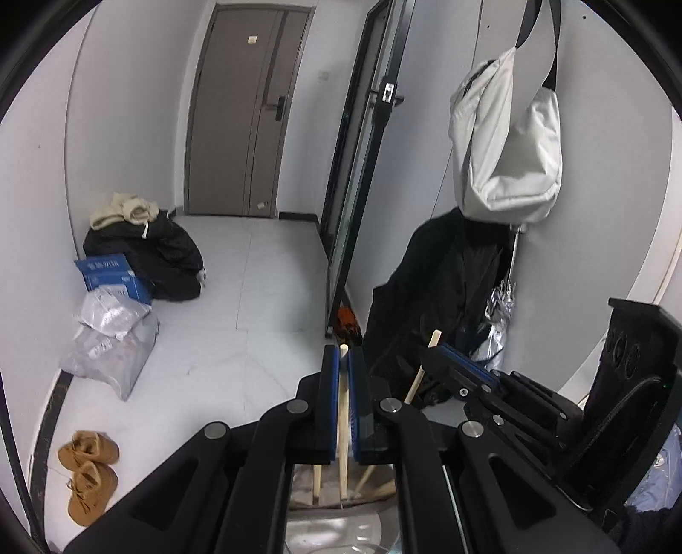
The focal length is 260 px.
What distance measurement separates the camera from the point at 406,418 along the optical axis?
0.067 m

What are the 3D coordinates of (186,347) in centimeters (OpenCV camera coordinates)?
(-62.2, 23.1, 91.8)

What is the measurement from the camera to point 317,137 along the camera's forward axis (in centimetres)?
191.2

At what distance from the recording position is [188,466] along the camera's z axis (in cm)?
4.8

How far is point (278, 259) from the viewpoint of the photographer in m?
1.657

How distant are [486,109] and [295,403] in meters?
0.401

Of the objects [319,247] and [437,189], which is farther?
[319,247]

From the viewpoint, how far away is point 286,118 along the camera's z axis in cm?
176.7

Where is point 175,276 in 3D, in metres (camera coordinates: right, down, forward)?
(-0.720, -0.064, 0.989)

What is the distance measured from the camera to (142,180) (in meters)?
1.202

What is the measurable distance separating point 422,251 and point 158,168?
1900mm

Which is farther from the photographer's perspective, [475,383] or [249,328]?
[249,328]

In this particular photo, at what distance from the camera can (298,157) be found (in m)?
1.995

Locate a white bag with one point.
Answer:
(507,141)

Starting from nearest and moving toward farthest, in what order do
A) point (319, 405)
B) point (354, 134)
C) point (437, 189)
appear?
1. point (319, 405)
2. point (437, 189)
3. point (354, 134)

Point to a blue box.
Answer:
(111,277)

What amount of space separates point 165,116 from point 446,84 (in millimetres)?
1826

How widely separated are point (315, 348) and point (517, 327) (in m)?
0.834

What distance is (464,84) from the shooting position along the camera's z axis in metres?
0.276

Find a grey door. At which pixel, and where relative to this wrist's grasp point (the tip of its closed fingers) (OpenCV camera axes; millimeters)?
(251, 110), offset (-714, -1485, 1532)

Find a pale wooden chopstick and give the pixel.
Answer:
(344, 409)
